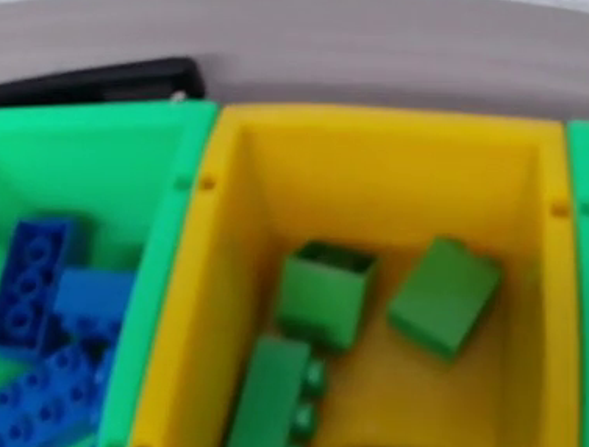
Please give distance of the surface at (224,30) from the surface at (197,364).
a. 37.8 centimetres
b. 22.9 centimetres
b. 22.9 centimetres

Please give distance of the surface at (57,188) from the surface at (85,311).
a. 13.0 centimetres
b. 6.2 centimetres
b. 6.2 centimetres

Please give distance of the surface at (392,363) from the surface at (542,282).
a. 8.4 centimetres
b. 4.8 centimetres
a. 8.4 centimetres

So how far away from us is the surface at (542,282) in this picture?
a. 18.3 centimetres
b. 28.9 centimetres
a. 18.3 centimetres

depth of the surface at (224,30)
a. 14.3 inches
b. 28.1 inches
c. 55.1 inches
a. 14.3 inches

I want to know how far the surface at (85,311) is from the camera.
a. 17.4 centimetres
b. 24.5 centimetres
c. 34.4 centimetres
b. 24.5 centimetres

